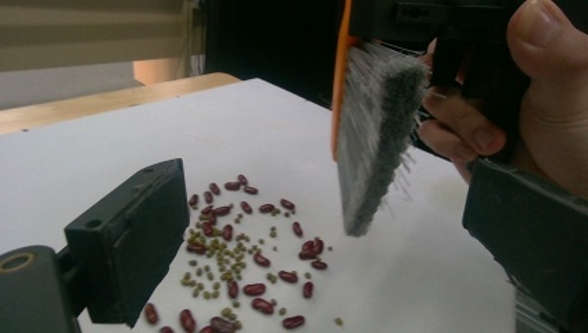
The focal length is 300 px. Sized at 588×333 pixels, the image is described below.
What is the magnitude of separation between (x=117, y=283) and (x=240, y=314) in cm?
16.8

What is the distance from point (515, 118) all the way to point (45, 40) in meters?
1.623

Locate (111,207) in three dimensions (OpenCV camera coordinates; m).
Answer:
(-0.040, 0.009, 0.065)

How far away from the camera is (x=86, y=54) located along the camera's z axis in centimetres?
135.2

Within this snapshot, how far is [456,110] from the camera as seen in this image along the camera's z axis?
187 mm

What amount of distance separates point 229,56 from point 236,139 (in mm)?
1078

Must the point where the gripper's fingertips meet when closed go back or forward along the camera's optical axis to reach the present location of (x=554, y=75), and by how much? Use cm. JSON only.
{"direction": "forward", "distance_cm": 2.0}

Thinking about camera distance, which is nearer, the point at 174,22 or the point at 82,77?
the point at 82,77

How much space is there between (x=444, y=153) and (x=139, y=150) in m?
0.315

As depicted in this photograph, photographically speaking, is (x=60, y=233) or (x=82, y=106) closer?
(x=60, y=233)

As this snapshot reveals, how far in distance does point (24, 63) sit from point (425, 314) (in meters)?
1.618

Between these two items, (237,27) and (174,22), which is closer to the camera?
(237,27)

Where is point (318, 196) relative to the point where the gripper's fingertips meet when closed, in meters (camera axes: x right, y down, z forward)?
(0.017, 0.031, 0.226)

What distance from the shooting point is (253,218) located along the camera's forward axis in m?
0.289

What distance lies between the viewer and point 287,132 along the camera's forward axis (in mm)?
455

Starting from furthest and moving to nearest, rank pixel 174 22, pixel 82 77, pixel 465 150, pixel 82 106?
pixel 174 22
pixel 82 77
pixel 82 106
pixel 465 150

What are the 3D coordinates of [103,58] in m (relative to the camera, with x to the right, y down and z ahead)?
(-0.902, -0.509, 1.413)

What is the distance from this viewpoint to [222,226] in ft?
0.895

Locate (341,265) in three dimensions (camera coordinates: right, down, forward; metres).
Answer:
(0.042, 0.087, 0.263)

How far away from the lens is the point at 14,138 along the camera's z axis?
1.057ft

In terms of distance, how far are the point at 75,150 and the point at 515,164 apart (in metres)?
0.400

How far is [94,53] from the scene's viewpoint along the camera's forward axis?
1374 mm

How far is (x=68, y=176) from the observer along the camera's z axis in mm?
289

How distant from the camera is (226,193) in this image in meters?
0.313

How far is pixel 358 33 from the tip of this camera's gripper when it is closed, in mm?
75

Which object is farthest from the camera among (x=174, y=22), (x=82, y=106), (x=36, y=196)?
(x=174, y=22)

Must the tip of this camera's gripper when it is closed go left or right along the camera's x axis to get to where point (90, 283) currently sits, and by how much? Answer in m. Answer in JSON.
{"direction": "left", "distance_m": 0.051}
